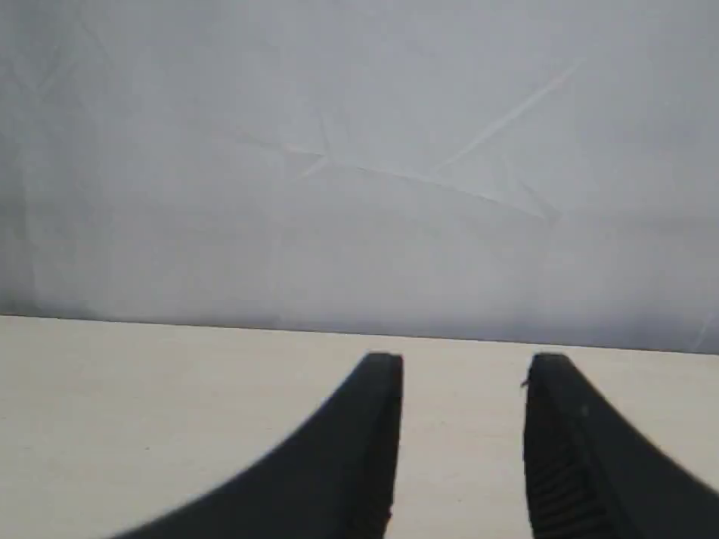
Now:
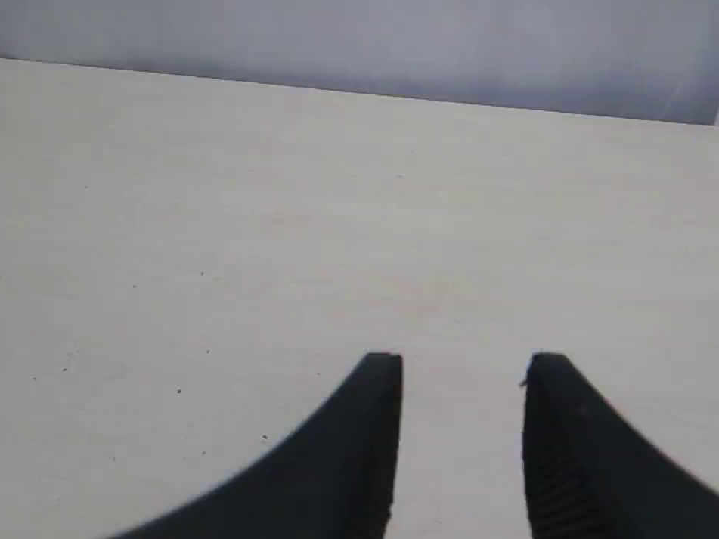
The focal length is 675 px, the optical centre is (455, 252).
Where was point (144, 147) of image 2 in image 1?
[204, 403]
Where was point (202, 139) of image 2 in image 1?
[257, 392]
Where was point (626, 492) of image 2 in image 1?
on the gripper
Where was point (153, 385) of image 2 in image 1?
out of view
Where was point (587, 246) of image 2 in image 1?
hidden
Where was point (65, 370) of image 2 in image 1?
out of view
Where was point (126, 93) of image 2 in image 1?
[191, 349]
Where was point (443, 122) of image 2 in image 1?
[482, 364]
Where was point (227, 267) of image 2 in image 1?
hidden
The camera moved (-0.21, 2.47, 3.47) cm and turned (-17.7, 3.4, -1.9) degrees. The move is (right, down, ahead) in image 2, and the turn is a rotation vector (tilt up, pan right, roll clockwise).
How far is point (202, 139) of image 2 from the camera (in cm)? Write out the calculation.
In image 1: (257, 392)
Lens distortion: small
With the camera's turn undone = (257, 392) rotated by (17.7, -3.4, 1.9) degrees = (214, 175)
Shift in y = 175 - 139 = 36 px
Pixels from centre = 175 - 252 = -77 px
Depth = (focal length * move down - pixels from centre * move ahead) / shift = (675 * 2.47 - (-77) * 3.47) / 36 = (1667.25 - (-267.19)) / 36 = 1934.44 / 36 = 53.7 cm
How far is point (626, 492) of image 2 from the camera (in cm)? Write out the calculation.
In image 1: it moves with the camera, so can't triangulate
Depth ~ 7.3 cm
